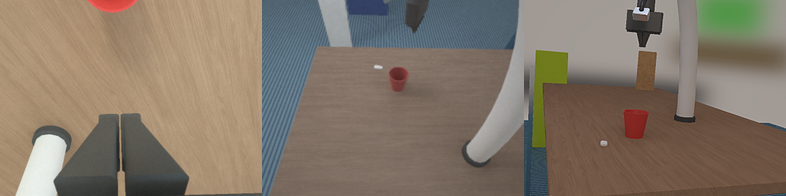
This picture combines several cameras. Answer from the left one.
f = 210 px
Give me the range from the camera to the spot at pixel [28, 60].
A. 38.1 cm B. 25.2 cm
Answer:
A. 38.1 cm
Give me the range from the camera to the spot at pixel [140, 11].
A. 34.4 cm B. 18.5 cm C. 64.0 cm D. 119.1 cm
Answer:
A. 34.4 cm
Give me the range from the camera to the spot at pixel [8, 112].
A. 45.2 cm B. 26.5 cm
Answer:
A. 45.2 cm
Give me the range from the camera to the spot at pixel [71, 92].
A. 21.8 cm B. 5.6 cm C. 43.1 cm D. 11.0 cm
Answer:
C. 43.1 cm
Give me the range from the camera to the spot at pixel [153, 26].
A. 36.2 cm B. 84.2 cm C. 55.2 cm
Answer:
A. 36.2 cm
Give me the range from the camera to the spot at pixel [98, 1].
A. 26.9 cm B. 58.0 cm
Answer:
A. 26.9 cm
